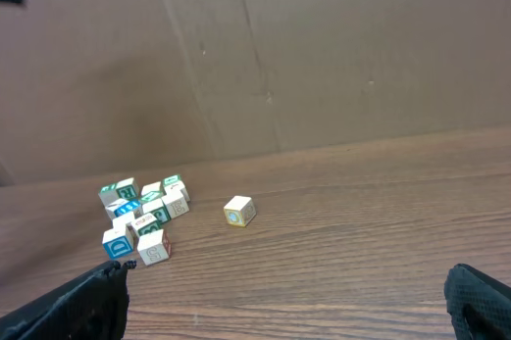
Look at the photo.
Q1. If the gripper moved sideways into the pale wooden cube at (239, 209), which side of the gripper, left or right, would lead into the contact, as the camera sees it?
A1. Left.

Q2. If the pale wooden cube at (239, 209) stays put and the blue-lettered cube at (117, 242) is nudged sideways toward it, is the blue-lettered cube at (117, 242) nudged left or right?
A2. Right.

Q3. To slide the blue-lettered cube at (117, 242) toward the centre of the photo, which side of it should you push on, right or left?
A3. Left.

